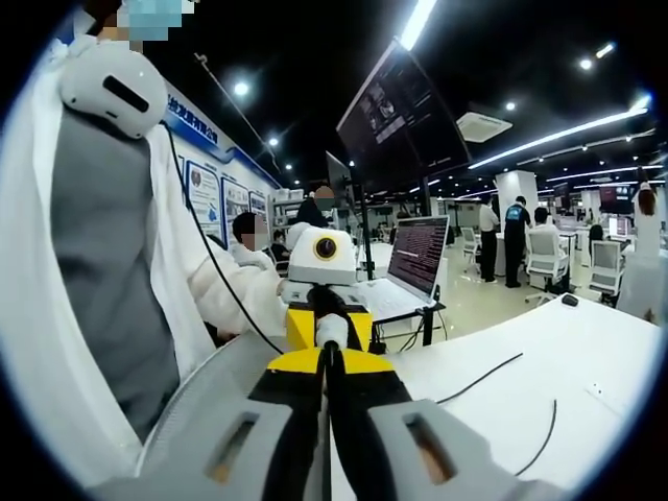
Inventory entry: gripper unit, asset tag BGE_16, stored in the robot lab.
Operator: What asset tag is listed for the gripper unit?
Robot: BGE_16
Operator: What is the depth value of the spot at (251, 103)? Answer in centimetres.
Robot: about 224 cm
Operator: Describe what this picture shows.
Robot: A wide-angle view from behind a black, grey and yellow gripper shows a person in a white coat on the left, white tables, a laptop, and people in a bright office or lab with a dark ceiling.
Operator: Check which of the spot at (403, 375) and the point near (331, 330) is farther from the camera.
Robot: the spot at (403, 375)
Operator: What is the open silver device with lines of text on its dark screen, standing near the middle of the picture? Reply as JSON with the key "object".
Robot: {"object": "laptop"}
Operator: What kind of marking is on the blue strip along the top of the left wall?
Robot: It has large white Chinese characters on it.
